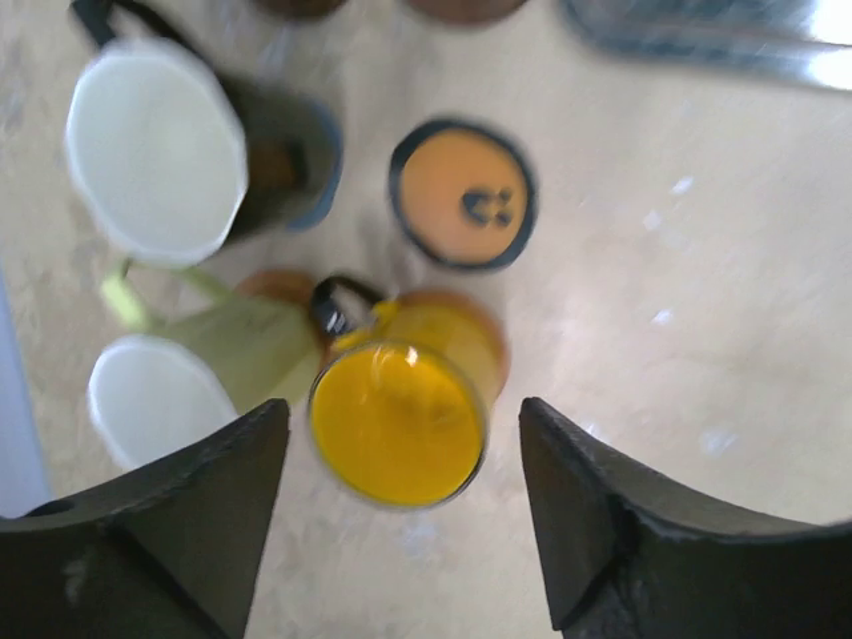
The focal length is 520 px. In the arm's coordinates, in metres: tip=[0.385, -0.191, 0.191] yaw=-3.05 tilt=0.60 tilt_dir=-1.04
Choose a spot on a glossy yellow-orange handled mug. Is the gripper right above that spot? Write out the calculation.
Glossy yellow-orange handled mug: at (396, 439)
Where the gripper would land: (497, 285)
Error right in the picture ≈ -0.035 m
Error up in the picture ≈ -0.064 m
Picture right, in the arm's axes = (cos(yaw), sin(yaw)) = (cos(-3.05), sin(-3.05)) = (-0.996, -0.091)
Picture up, in the arm's axes = (-sin(yaw), cos(yaw)) = (0.091, -0.996)
Move = error right × picture right + error up × picture up = -0.035 × (-0.996, -0.091) + (-0.064) × (0.091, -0.996) = (0.029, 0.067) m
New position = tip + move = (0.385, -0.191) + (0.029, 0.067) = (0.414, -0.124) m
Length of the move = √(0.029² + 0.067²) = 0.073 m
Lined up (within 0.02 m)? 0.073 ≥ 0.02, so no
